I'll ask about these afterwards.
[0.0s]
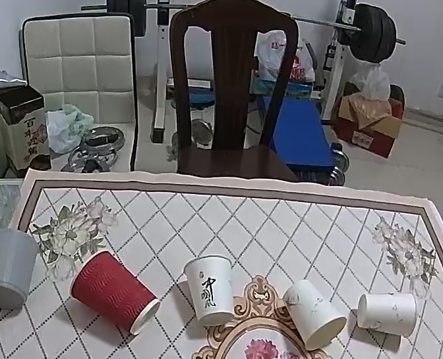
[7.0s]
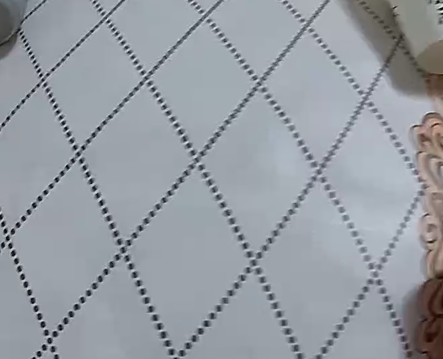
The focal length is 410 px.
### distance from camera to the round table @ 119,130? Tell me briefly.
22.7 cm from the camera.

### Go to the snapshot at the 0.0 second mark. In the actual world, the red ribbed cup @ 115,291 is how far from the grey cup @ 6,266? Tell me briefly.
16.6 cm

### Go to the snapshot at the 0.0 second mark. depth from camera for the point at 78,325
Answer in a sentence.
Its depth is about 53.4 cm.

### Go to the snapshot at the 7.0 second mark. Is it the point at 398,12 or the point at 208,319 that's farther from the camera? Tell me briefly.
the point at 398,12

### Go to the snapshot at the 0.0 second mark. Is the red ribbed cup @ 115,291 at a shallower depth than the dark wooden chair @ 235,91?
yes

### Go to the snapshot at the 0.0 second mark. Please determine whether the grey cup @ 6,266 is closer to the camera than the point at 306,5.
yes

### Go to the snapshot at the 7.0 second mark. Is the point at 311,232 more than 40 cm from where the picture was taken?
no

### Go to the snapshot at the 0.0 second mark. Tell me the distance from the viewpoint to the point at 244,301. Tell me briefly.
Maybe 61.0 cm.

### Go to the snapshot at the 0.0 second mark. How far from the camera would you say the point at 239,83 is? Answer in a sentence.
I'd say 133.4 cm.

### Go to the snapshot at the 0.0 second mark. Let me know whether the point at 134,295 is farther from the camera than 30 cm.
yes

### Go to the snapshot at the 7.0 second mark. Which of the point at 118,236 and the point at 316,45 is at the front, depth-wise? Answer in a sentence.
Pretty sure it's the point at 118,236.

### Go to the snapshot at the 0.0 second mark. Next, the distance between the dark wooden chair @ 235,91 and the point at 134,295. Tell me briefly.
95.8 cm or so.

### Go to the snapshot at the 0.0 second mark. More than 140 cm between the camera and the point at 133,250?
no

